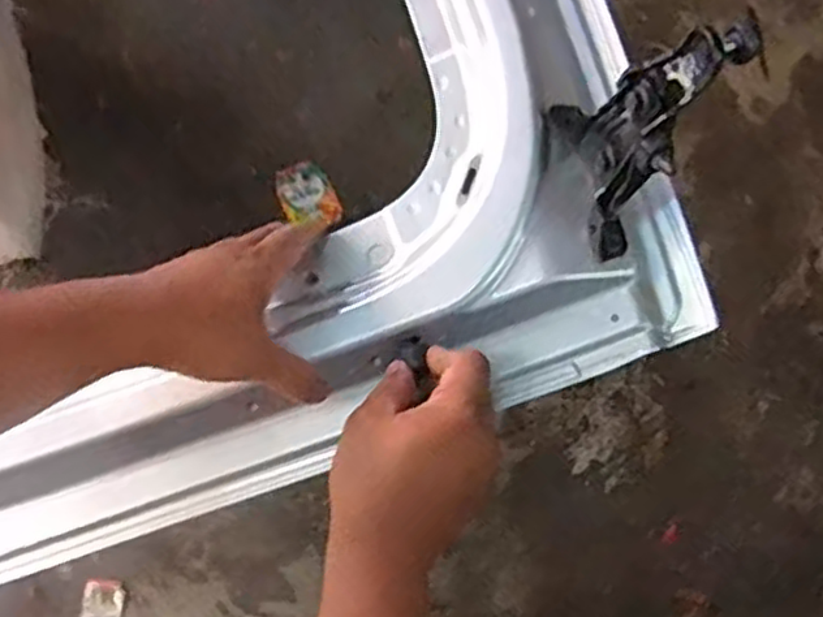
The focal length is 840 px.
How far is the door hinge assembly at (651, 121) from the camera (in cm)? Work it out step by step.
Endpoints: (550, 138), (758, 23)
True size ≈ 13.9 cm
Size in pixels = √((758 - 550)² + (138 - 23)²) = 238 px
Depth = focal length × true size / size in pixels = 840 × 13.9 / 238 = 49.1 cm
